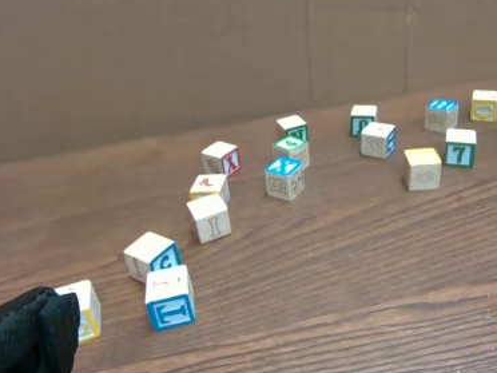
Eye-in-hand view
the lettered cube seen at 171,312 span across	3 cm
the white cube seen at 210,213 span across	3 cm
the yellow cube seen at 485,98 or the white cube seen at 210,213 in front	the white cube
sensor-to-lettered cube seen at 171,312 distance	31 cm
